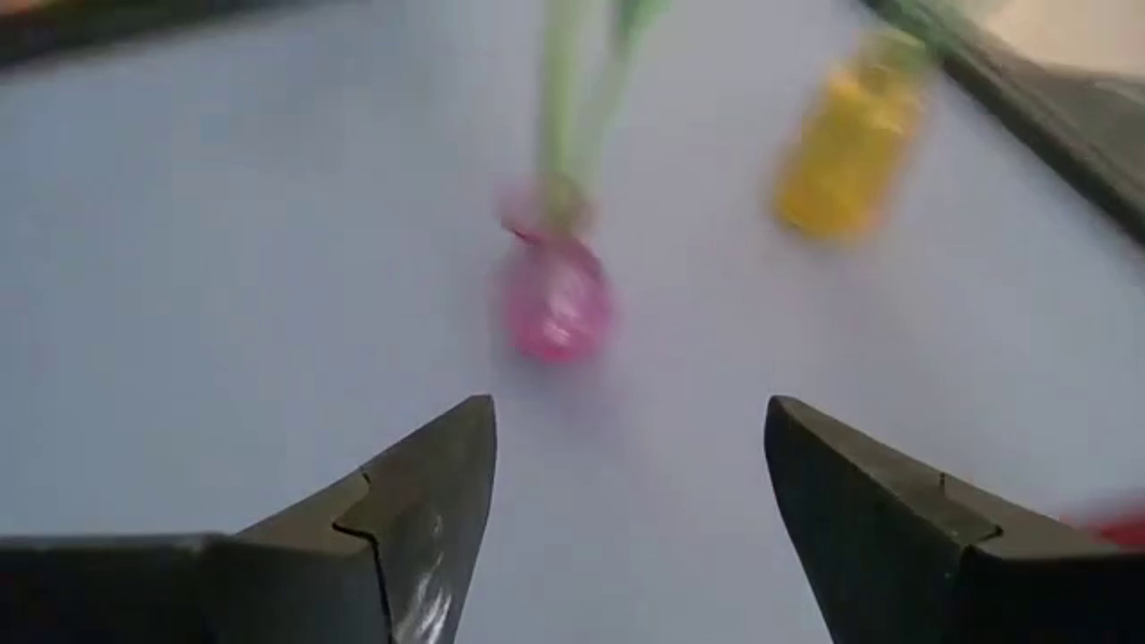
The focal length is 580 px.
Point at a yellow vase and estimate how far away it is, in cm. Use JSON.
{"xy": [841, 169], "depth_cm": 33.1}
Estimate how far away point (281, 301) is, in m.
0.355
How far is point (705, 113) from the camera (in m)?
0.429
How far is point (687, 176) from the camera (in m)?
0.399
